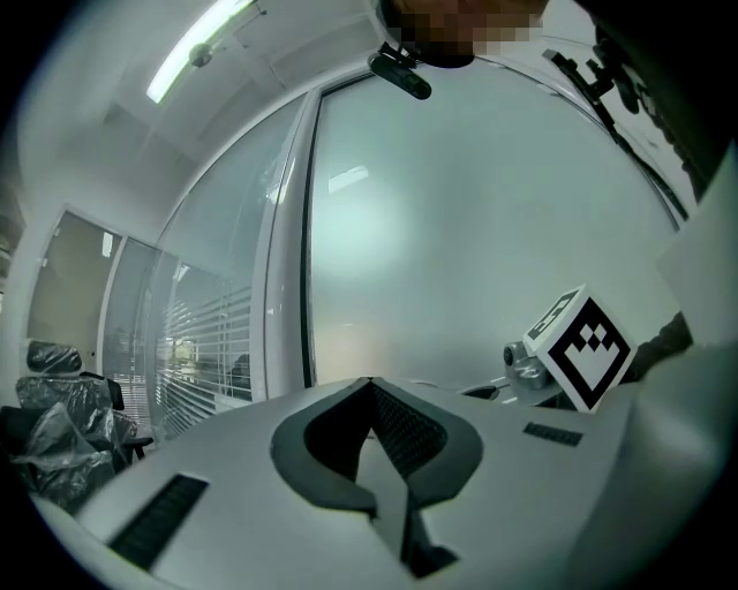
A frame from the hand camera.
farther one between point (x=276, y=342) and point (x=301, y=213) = Point (x=301, y=213)
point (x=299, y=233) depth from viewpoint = 11.0 in
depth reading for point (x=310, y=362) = 9.3 in
